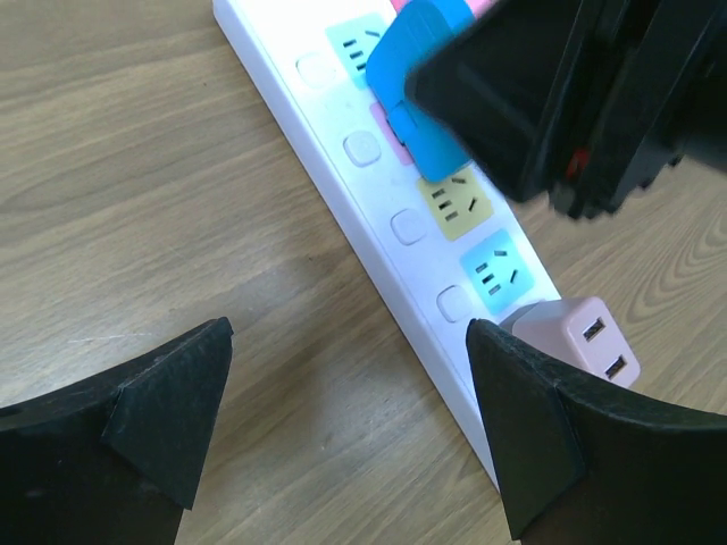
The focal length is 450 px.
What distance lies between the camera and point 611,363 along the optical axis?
17.7cm

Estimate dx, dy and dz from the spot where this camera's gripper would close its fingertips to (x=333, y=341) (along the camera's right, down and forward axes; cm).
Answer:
(-1.0, 1.4, 6.5)

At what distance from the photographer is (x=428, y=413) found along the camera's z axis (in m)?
0.226

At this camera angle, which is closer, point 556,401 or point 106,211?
point 556,401

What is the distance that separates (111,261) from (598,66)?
0.187m

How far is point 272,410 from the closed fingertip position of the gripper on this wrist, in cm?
7.6

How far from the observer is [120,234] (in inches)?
7.43

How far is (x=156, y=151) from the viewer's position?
19.9 cm

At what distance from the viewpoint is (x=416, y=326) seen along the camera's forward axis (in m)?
0.205

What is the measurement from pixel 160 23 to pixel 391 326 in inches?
7.24

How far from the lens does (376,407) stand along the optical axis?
0.713 ft

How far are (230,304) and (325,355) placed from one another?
50 mm

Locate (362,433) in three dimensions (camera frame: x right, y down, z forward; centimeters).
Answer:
(-0.2, 7.4, 21.3)

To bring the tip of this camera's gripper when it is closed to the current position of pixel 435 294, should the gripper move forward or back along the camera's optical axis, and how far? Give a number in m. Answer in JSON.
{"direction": "forward", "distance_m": 0.055}

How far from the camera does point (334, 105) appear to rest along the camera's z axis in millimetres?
201

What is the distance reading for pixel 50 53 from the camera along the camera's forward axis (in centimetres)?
19.0

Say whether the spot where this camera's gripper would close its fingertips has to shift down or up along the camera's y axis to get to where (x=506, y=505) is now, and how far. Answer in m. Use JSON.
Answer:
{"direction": "down", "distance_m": 0.042}

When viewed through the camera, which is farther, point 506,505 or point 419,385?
point 419,385

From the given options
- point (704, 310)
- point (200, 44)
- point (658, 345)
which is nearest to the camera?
point (200, 44)

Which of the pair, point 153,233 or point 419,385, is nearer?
point 153,233

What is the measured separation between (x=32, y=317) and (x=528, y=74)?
19.8 centimetres

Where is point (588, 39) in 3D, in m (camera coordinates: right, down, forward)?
(0.050, -0.054, 0.100)

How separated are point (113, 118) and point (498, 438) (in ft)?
0.661

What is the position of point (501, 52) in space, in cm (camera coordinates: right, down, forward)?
(4.0, -6.7, 13.0)

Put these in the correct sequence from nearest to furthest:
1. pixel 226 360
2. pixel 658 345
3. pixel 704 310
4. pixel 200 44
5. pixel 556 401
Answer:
pixel 556 401
pixel 226 360
pixel 200 44
pixel 658 345
pixel 704 310

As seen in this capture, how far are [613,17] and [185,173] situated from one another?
0.174 metres

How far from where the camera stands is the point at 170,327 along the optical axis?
190 mm
